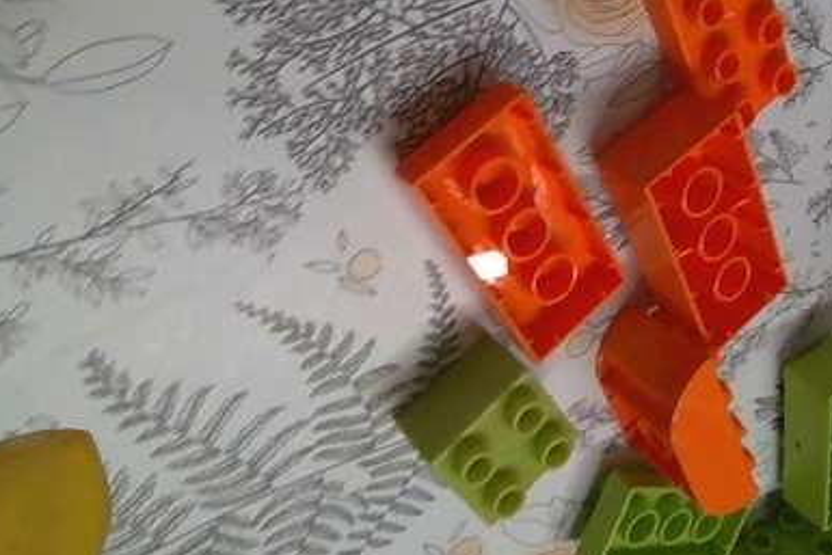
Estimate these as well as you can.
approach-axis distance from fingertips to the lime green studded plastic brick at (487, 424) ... 3.1 in
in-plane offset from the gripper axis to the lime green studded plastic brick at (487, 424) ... left: 0.3 in, then down: 2.7 in
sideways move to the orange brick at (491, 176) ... left: 0.2 in
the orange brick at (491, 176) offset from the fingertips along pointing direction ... 3.8 in
